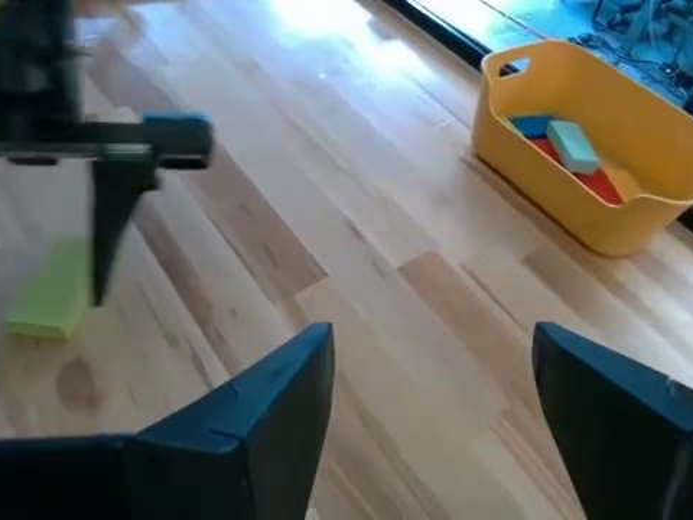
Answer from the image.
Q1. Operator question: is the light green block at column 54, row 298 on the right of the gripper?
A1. No.

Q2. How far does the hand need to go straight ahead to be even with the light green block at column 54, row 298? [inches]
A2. 5.3

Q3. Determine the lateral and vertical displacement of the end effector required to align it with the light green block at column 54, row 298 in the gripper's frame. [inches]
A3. 7.8 left and 2.1 down

